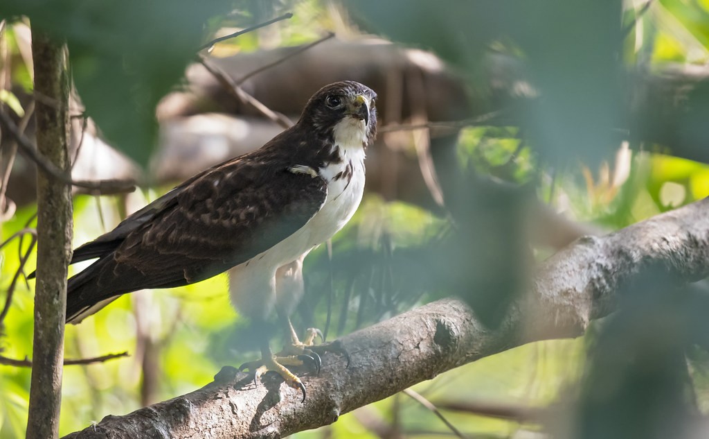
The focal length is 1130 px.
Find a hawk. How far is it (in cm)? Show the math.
Position in the image: (242, 220)
Endpoints: (72, 322), (376, 129)
Span in the image = √((376 - 72)² + (322 - 129)²) = 360 px
Real span ≈ 36.0 cm
Distance = focal length · real span / span in the image = 1130 · 36.0 / 360 = 113.0 cm
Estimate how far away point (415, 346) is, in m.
1.05
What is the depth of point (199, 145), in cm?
163.1
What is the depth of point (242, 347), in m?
0.73
